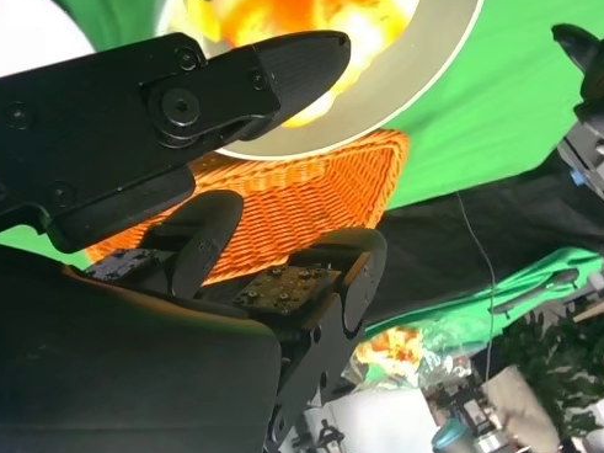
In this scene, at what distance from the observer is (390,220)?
1028mm

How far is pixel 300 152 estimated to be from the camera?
1.194ft

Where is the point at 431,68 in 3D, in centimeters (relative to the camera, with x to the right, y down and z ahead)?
(9.1, -11.1, 33.8)

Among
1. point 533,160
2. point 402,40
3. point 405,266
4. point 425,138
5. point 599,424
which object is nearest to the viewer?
point 402,40

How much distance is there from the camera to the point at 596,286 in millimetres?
2719

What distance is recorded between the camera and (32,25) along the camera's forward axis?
28.8 cm

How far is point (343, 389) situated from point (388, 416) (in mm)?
616

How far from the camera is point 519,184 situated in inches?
41.51

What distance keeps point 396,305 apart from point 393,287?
0.125 feet

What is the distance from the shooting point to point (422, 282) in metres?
0.969

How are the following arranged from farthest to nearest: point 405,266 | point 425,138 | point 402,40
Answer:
point 405,266, point 425,138, point 402,40

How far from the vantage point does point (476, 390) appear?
1.085 m

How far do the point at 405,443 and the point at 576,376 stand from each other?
8.256ft

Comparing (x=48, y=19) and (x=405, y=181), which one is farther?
(x=405, y=181)

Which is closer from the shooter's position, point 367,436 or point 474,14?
point 474,14

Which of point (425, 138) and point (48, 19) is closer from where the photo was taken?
point (48, 19)

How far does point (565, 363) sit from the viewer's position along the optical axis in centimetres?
362.4

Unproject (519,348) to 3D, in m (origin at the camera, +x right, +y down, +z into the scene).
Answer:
(1.668, 0.939, 3.688)

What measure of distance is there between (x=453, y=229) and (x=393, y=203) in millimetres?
394

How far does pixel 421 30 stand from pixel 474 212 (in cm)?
76.8

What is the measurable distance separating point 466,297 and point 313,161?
0.594m

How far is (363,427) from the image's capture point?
1.757m

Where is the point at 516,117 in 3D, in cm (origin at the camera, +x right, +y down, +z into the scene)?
(26.3, -13.4, 59.2)
